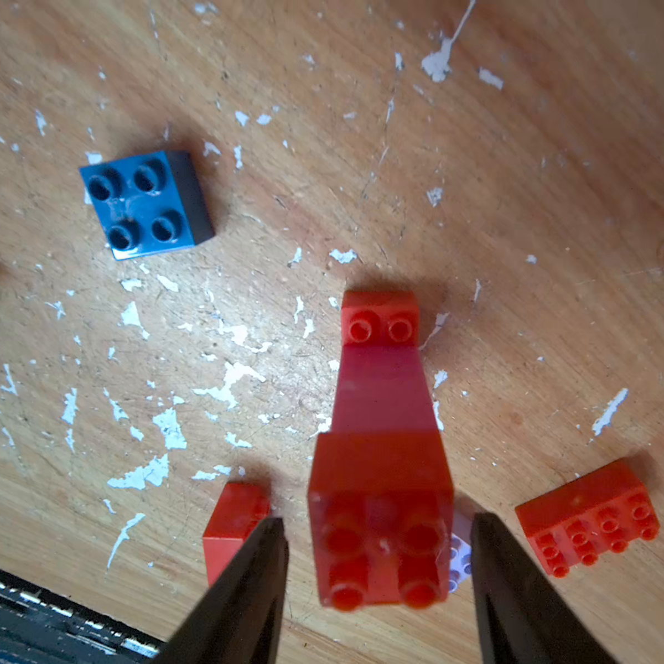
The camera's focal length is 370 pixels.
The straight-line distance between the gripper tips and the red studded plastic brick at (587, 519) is 15.3 centimetres.
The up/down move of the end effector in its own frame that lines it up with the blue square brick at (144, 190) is 6.9 centimetres up.
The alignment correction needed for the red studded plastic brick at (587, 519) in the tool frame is 10.7 centimetres right and 8.4 centimetres down.
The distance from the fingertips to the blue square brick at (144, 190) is 12.9 centimetres.
